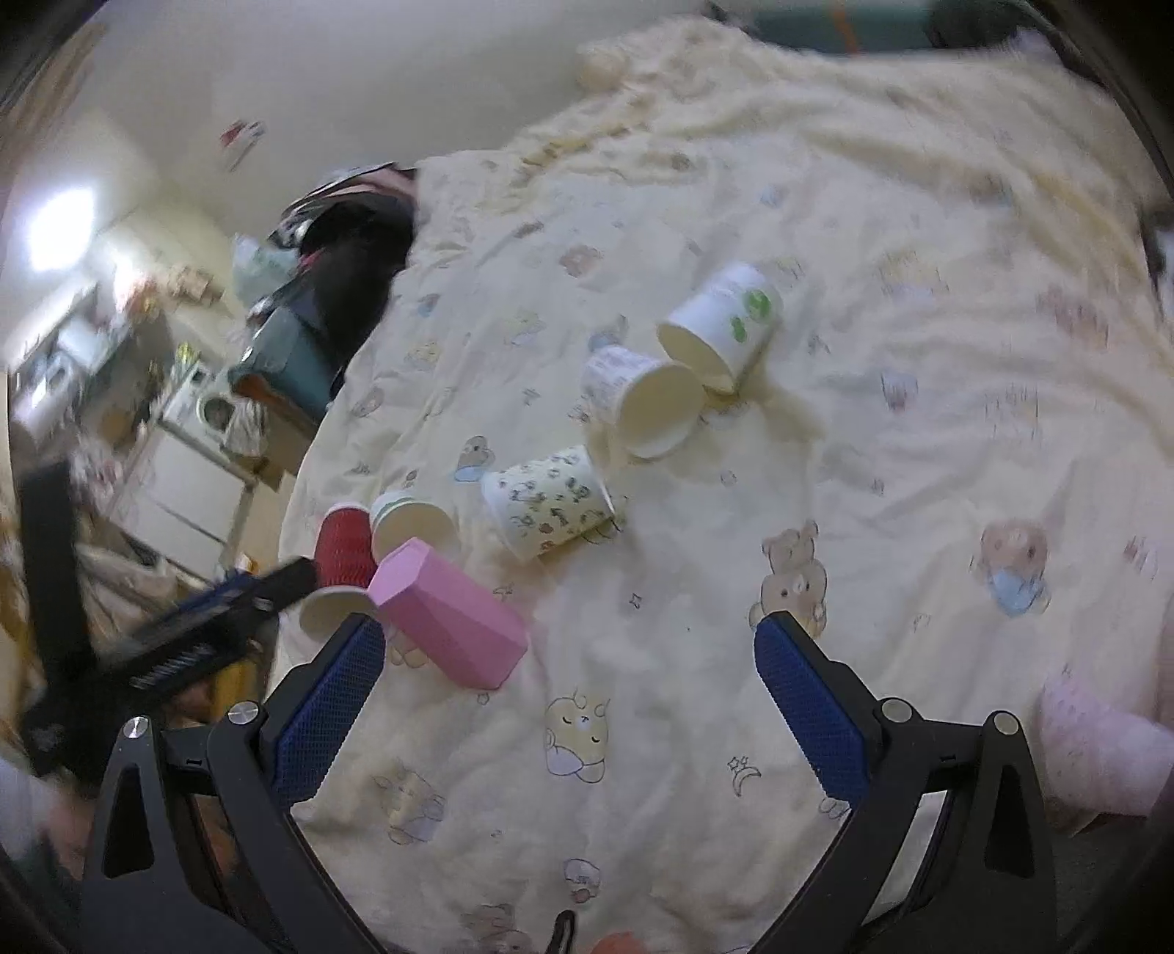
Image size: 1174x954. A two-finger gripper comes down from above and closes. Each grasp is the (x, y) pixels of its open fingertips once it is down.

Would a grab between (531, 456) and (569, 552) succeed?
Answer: Yes

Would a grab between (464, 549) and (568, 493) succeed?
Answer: No

